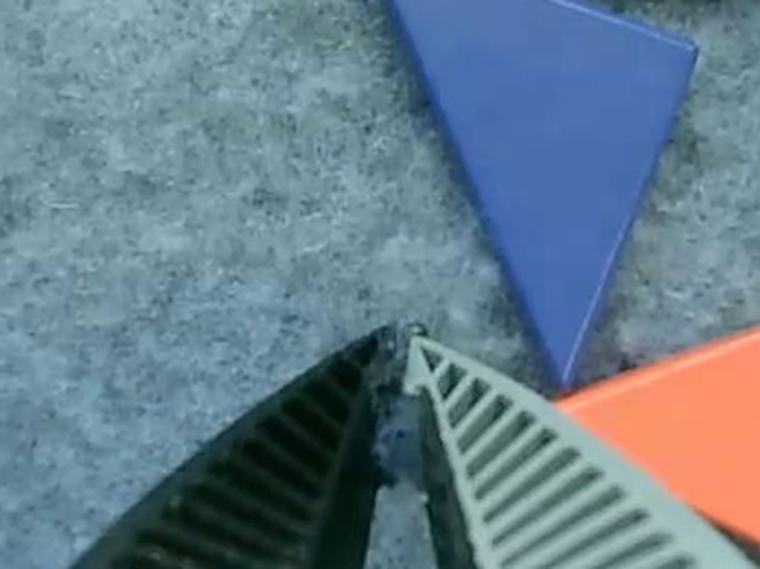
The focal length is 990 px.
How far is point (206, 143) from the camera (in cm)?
14.0
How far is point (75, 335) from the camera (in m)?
0.14
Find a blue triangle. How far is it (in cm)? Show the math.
Location: (557, 95)
Edges: (461, 161), (693, 59)
Apparent size = √((693 - 461)² + (161 - 59)²) = 253 px
Actual size ≈ 3.2 cm
Depth = focal length × actual size / apparent size = 990 × 3.2 / 253 = 12.5 cm
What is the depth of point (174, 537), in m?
0.09
